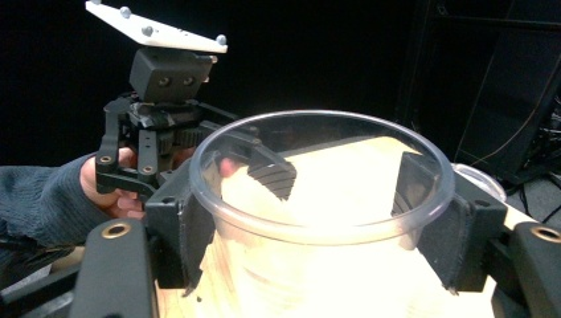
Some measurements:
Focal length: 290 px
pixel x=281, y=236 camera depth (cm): 5.7
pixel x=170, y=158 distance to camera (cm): 21.4
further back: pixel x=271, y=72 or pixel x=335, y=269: pixel x=271, y=72
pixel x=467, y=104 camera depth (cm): 125.8
